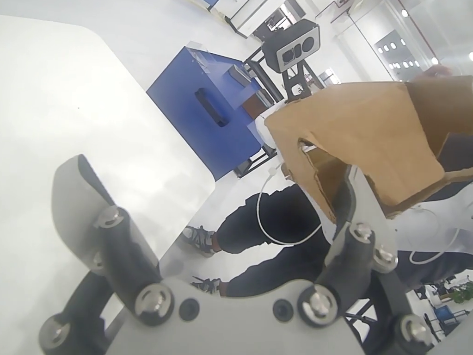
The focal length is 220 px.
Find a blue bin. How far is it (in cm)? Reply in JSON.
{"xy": [196, 97], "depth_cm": 69.9}
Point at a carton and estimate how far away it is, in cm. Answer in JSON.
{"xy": [358, 130], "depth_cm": 12.5}
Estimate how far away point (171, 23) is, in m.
3.172
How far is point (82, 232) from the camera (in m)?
0.073
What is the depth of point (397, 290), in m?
0.073
